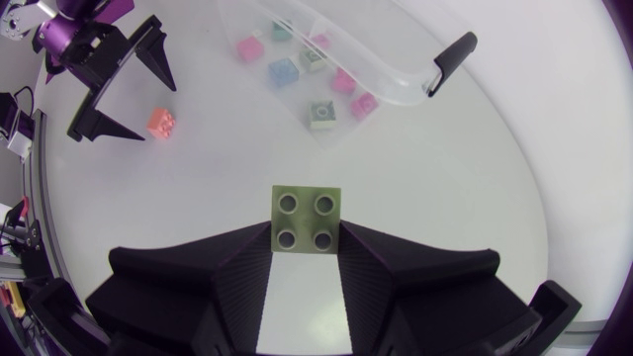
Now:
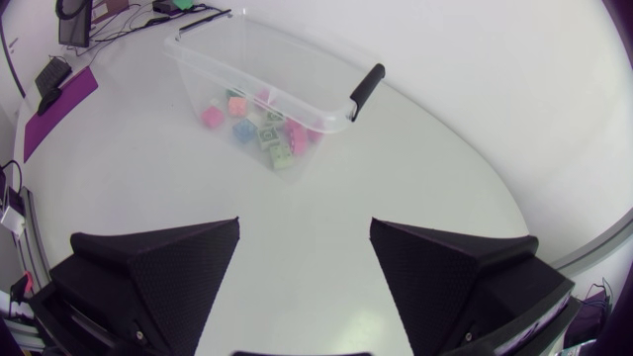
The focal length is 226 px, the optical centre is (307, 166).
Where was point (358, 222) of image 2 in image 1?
[391, 216]
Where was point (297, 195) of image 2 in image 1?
[329, 164]
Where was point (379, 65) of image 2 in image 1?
[471, 35]
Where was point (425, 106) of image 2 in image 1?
[494, 102]
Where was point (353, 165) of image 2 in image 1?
[404, 145]
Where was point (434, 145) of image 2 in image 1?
[494, 150]
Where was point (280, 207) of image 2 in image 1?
[305, 174]
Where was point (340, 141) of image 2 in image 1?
[396, 113]
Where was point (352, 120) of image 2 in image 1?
[430, 94]
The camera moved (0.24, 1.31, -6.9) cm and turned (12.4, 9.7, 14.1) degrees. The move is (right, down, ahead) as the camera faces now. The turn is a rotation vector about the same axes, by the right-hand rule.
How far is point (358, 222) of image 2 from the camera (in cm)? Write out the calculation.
Same point in image 1: (391, 216)
Lens distortion: small
Without the rotation = (391, 216) rotated by (-12.4, -9.7, -14.1) degrees = (369, 248)
Disparity in y = 248 - 222 = 26 px
Pixels from centre = 248 - 166 = 82 px
Depth = (focal length * move down - pixels from centre * move ahead) / disparity = (226 * 1.31 - 82 * (-6.9)) / 26 = (296.06 - (-565.8)) / 26 = 861.86 / 26 = 33.1 cm
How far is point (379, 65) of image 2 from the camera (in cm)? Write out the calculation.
Same point in image 1: (471, 35)
Lens distortion: too large to triangulate
Estimated depth ~ 25.9 cm
